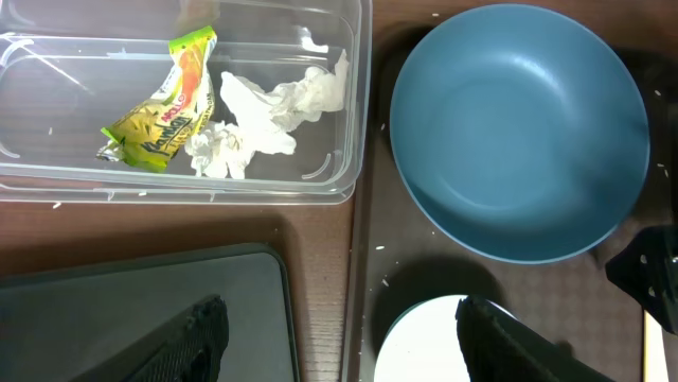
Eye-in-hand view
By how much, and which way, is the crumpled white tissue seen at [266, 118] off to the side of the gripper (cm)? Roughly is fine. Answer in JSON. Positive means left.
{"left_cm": 6}
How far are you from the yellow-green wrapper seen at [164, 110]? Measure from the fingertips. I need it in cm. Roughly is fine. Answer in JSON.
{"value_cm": 23}
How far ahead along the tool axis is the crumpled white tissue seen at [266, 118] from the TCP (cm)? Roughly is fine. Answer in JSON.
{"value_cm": 18}
